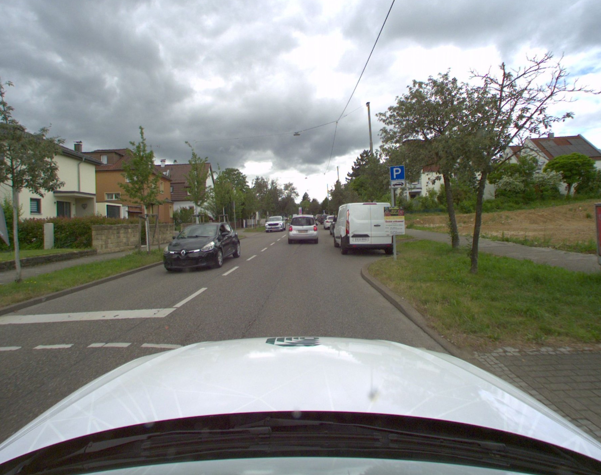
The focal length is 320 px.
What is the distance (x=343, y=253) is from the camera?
501 inches

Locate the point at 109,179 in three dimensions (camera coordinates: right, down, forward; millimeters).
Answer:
(-19886, -5900, 32514)

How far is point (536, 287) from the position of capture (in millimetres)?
5680

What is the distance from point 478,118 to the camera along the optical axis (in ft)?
21.7

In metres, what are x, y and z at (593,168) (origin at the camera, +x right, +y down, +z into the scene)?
(40.09, -9.52, 45.73)

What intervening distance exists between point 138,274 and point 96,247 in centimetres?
674

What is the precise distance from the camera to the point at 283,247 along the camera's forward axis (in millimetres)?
15814

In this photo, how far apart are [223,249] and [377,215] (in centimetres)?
564

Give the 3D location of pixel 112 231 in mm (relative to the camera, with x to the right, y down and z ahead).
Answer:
(-9322, -277, 15723)

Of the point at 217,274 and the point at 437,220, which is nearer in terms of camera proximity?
the point at 217,274

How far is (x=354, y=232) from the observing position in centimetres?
1199

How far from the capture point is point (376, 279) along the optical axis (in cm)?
731

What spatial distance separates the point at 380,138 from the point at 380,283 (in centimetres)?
705

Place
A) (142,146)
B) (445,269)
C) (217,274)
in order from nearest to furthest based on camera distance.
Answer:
(445,269), (217,274), (142,146)

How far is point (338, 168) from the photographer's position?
61548 mm

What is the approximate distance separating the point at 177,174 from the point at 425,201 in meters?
35.6

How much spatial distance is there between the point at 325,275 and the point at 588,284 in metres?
5.02

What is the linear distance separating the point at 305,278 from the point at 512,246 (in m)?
8.12

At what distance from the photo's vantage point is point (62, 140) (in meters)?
7.98

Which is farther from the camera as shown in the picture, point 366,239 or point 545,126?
point 366,239

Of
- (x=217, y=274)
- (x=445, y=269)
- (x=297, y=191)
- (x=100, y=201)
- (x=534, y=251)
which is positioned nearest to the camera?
(x=445, y=269)

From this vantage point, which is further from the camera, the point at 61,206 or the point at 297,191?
the point at 297,191

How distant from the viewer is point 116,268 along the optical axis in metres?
10.2
